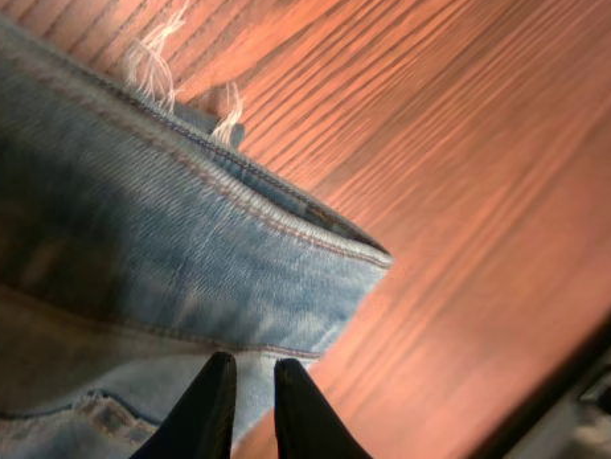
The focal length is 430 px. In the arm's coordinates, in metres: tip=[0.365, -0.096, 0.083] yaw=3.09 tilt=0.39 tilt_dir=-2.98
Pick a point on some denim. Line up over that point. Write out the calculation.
Denim: at (73, 248)
Going straight down, the gripper lands at: (171, 225)
Offset right in the picture ≈ -0.038 m
Offset up in the picture ≈ -0.004 m
Picture right, in the arm's axes = (cos(yaw), sin(yaw)) = (cos(3.09), sin(3.09)) = (-0.999, 0.052)
Picture up, in the arm's axes = (-sin(yaw), cos(yaw)) = (-0.052, -0.999)
Move = offset right × picture right + offset up × picture up = -0.038 × (-0.999, 0.052) + (-0.004) × (-0.052, -0.999) = (0.038, 0.002) m
Target = tip + move = (0.365, -0.096) + (0.038, 0.002) = (0.403, -0.094) m
Length of the move = √(0.038² + 0.002²) = 0.038 m
Already lined up (within 0.02 m)? 0.038 ≥ 0.02, so no
